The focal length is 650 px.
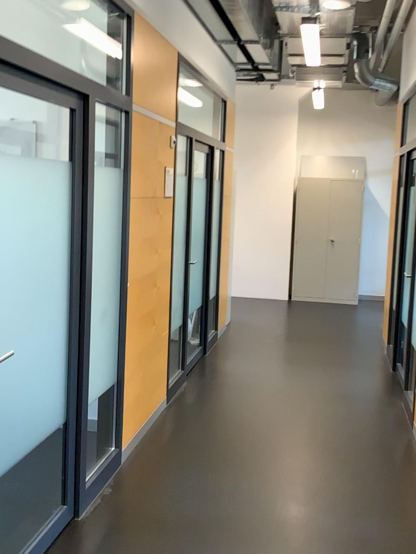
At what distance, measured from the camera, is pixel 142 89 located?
409 centimetres

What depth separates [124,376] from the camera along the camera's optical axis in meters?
3.91

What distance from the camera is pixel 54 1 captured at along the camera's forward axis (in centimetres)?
410

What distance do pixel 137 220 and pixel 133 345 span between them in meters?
0.80

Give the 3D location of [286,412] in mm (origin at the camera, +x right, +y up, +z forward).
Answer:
(578, -1000, 4824)

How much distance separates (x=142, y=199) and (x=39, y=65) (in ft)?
5.51

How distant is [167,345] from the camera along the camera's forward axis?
16.2ft

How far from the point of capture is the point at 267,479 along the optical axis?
3726 mm

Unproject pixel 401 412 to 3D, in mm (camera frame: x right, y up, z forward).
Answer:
(1453, -1016, 4866)

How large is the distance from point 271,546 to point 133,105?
262cm

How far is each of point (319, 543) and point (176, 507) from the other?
2.47ft

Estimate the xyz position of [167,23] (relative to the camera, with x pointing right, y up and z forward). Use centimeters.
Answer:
(-27, 170, 427)

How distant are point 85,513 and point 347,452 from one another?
1.70 m

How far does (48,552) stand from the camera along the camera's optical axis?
2944 mm

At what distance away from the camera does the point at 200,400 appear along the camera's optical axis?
16.6 feet

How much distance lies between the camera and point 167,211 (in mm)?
4666

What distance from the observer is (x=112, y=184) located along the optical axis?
3.59 metres
